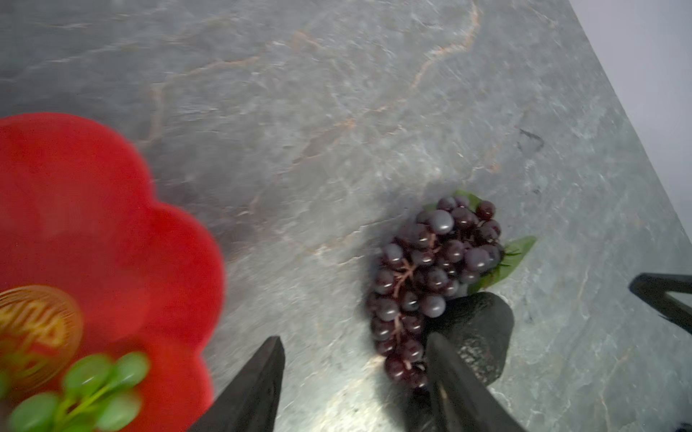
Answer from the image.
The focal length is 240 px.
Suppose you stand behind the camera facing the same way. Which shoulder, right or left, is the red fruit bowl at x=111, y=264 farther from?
right
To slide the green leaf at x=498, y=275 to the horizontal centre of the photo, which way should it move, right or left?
left
